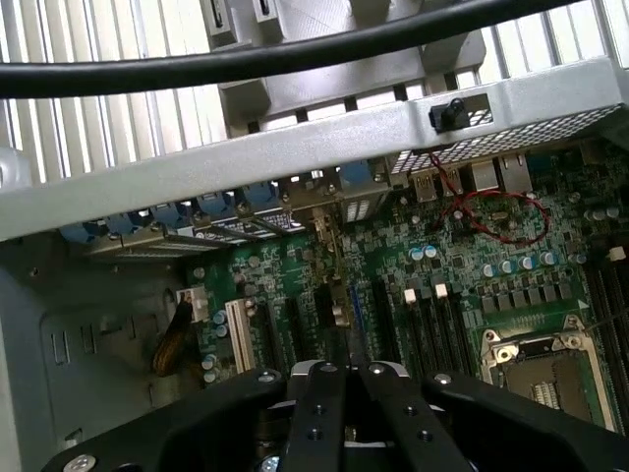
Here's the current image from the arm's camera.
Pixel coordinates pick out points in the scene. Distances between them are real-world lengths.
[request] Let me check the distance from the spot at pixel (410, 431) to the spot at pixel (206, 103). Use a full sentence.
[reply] The 3D distance between the spot at pixel (410, 431) and the spot at pixel (206, 103) comes to 11.7 inches.
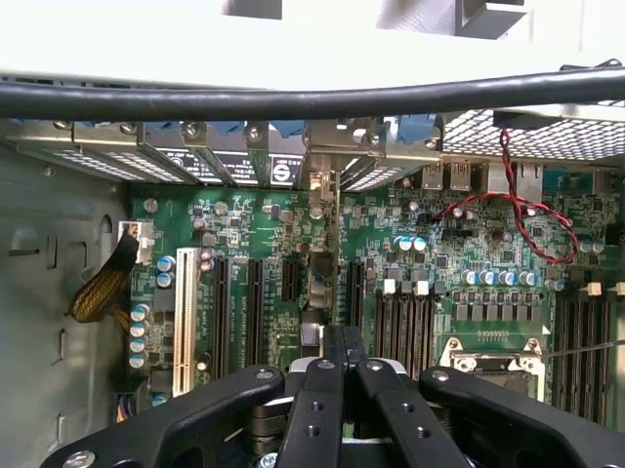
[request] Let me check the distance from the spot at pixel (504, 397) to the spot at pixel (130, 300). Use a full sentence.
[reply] The 3D distance between the spot at pixel (504, 397) and the spot at pixel (130, 300) comes to 8.1 inches.
